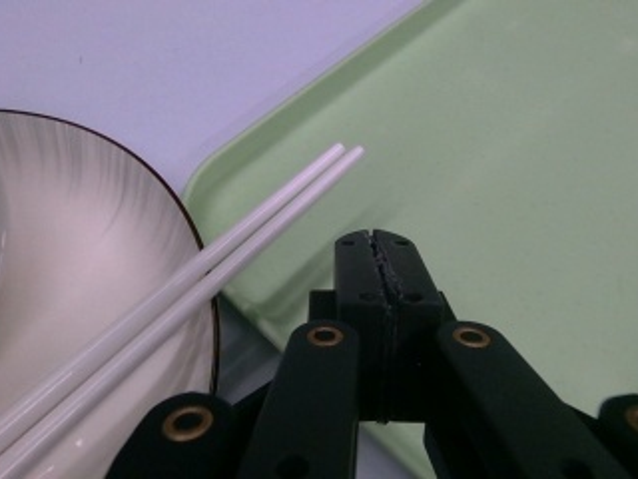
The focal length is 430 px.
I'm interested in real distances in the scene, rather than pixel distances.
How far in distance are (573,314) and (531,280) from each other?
1.8 centimetres

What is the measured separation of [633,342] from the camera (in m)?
0.142

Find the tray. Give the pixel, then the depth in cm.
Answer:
[557, 180], 17.6 cm

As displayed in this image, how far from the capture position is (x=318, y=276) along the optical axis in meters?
0.154

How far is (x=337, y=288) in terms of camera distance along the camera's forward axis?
0.084m

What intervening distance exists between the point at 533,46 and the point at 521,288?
0.139 m

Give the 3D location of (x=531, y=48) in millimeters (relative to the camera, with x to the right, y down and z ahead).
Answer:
(109, -98, 217)

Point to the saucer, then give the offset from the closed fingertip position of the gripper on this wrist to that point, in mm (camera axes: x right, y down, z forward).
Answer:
[98,262], offset (-88, 0, 36)

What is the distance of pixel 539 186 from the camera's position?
0.175 metres

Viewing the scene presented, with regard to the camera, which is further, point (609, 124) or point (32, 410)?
point (609, 124)

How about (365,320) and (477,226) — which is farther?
(477,226)

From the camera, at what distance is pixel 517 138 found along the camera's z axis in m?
0.187

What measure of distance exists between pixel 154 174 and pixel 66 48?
134 millimetres

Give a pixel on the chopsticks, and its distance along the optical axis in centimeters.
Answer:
(212,270), 12.9 centimeters

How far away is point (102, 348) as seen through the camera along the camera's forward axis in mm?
134

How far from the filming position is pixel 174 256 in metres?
0.134

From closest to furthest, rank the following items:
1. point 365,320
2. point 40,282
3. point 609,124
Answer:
1. point 365,320
2. point 40,282
3. point 609,124

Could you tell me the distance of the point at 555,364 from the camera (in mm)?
139

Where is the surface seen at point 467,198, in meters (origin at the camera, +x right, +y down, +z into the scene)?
(0.060, -0.016, 0.171)

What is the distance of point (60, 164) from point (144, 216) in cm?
3.9
